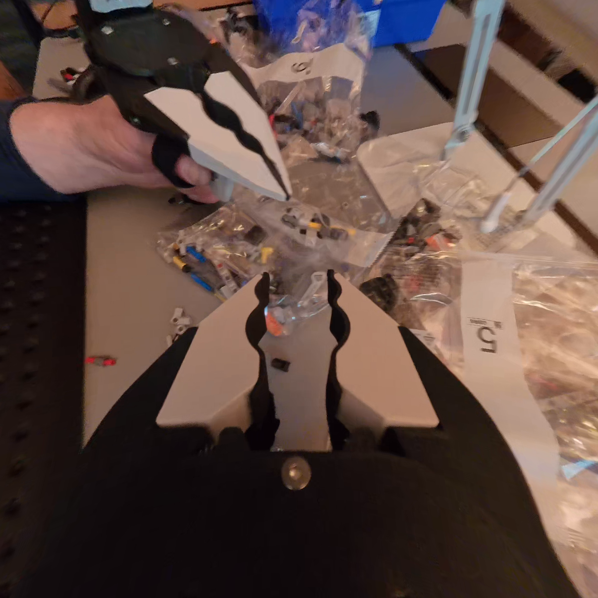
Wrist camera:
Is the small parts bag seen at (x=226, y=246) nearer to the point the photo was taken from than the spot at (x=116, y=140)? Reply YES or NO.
NO
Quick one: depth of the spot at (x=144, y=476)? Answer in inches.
Approximately 2.0 in.
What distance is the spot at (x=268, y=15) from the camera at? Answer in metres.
Estimated at 0.362 m.
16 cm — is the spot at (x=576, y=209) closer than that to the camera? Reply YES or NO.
NO
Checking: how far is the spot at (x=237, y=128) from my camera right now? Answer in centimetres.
Maybe 17.0 cm.
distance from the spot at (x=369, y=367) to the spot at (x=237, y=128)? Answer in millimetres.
177 mm or so.
